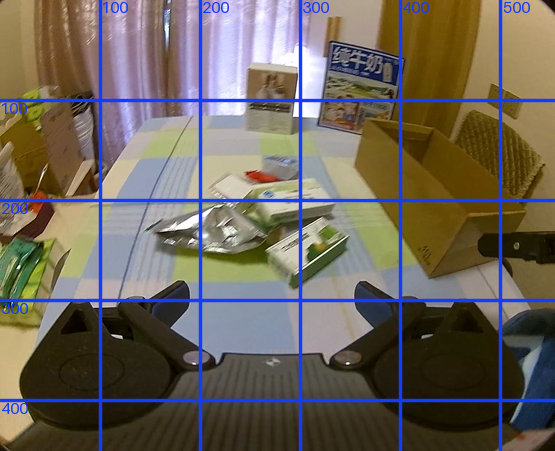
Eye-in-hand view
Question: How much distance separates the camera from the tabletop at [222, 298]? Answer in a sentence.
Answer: In camera coordinates, the tabletop at [222, 298] has a depth of 30.5 cm.

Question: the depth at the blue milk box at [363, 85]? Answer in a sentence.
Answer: The estimated depth of the blue milk box at [363, 85] from the camera is 63.8 cm.

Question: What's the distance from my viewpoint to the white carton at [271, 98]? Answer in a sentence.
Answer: The picture puts the white carton at [271, 98] at a depth of 61.7 cm.

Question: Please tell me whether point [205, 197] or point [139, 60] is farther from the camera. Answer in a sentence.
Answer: Between point [205, 197] and point [139, 60], the object deeper in the scene is point [139, 60].

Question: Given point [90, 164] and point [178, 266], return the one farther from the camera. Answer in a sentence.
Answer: Comparing how far point [90, 164] and point [178, 266] are from the camera, the farther is point [90, 164].

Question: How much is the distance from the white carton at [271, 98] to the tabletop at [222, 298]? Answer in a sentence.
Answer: The estimated distance from the tabletop at [222, 298] to the white carton at [271, 98] is 52.0 cm.

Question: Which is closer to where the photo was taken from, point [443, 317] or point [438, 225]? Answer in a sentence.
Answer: When point [443, 317] and point [438, 225] are compared by distance to the camera, the closer is point [443, 317].

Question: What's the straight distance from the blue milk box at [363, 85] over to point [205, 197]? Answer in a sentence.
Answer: The Euclidean distance from the blue milk box at [363, 85] to point [205, 197] measures 54.6 cm.

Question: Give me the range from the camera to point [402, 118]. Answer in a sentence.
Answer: Seen from the camera, point [402, 118] lies at a depth of 85.7 cm.

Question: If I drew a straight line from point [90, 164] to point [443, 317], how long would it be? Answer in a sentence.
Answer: From point [90, 164] to point [443, 317] it is 155.3 cm.

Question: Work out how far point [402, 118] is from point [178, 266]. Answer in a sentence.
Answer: Between point [402, 118] and point [178, 266], the distance is 94.0 cm.

